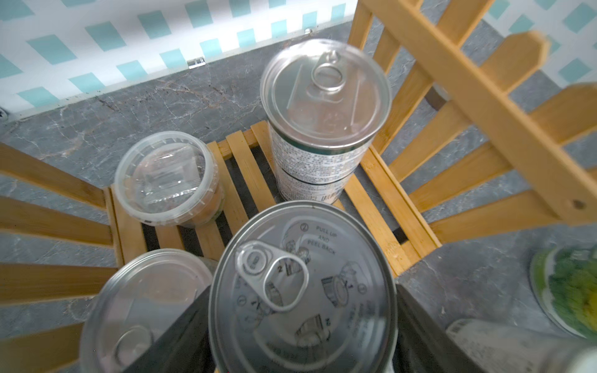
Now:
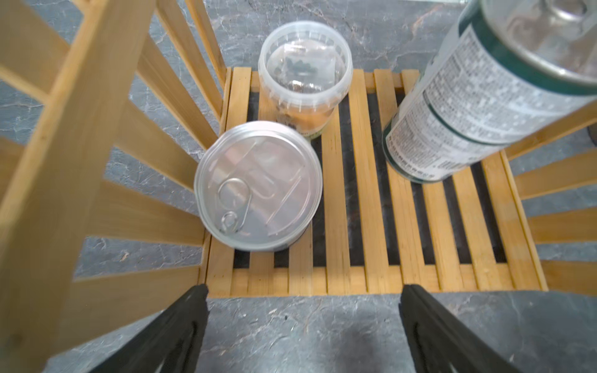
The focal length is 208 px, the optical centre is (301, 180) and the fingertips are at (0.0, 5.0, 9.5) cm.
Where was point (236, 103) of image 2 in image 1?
[125, 221]
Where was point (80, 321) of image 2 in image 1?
out of view
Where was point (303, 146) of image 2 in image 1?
[187, 259]
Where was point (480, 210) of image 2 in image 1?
[373, 206]
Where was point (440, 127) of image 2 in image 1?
[299, 182]
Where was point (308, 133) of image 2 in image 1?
[208, 217]
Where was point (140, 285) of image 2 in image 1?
out of view
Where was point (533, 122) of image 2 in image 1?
[348, 164]
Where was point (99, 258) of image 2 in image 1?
out of view
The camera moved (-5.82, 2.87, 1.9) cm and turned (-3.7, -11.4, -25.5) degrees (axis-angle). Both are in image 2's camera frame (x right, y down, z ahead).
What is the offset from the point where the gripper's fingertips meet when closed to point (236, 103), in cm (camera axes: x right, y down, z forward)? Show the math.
In image 1: (125, 221)
Lens distortion: small
Without the rotation = (125, 221) rotated by (3.7, 11.4, 25.5) degrees = (188, 142)
Parallax in x = 188 − 236 = -48 px
Pixels from centre = 188 − 301 = -113 px
Depth = (focal length × move right − pixels from centre × move ahead) ÷ parallax = (208 × (-5.82) − (-113) × 1.9) ÷ (-48) = (-1210.56 − (-214.7)) ÷ (-48) = -995.86 ÷ (-48) = 20.7 cm
Right of the camera ≈ -6.5 cm
Down from the camera ≈ -7.2 cm
From the fingertips = (right, down, depth) − fingertips = (-6.5, -7.2, 20.7) − (0.0, 5.0, 9.5) = (-6.5, -12.2, 11.2) cm
Is that point where the fingertips would close? no
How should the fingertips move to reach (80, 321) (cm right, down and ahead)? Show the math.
In image 1: out of view, so can't triangulate
Depth by eye ≈ 7.6 cm
Right of the camera ≈ -8.1 cm
Down from the camera ≈ 4.8 cm
From the fingertips = (right, down, depth) − fingertips = (-8.1, 4.8, 7.6) − (0.0, 5.0, 9.5) = (-8.1, -0.2, -1.9) cm
Is that point where the fingertips would close? no
